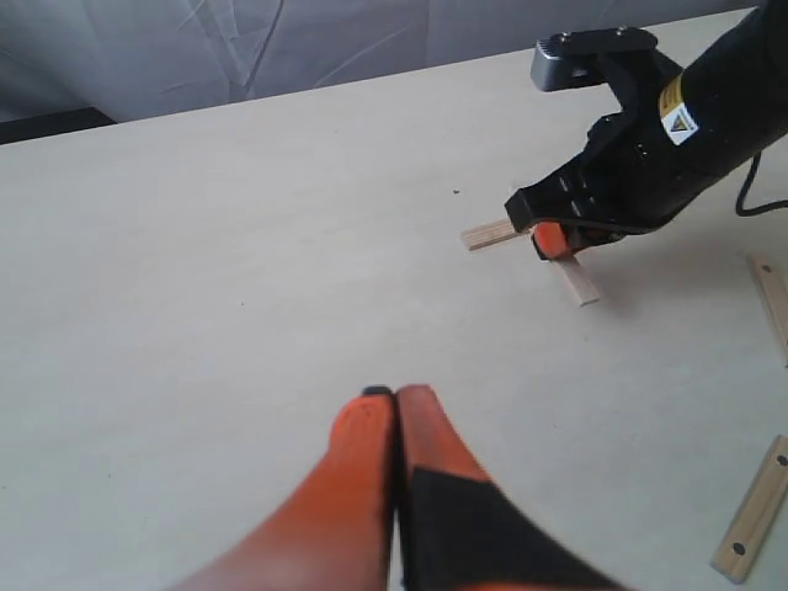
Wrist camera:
(1) Based on this wrist cam shot, is the wooden stick @ (736, 553) left of where the TCP is now?
Solution: Nope.
(2) How far does the hand need to go straight ahead to be even with the wooden stick @ (736, 553)? [cm] Use a full sentence.
Solution: The fingertips would come level with the wooden stick @ (736, 553) after a forward move of 19.1 cm.
(3) State the up/down offset of the wooden stick @ (736, 553) from the gripper's pointing line in the gripper's frame. [cm] Use a full sentence.
Solution: In the wrist camera image, the vertical offset of the wooden stick @ (736, 553) from the gripper's pointing line is 22.5 cm down.
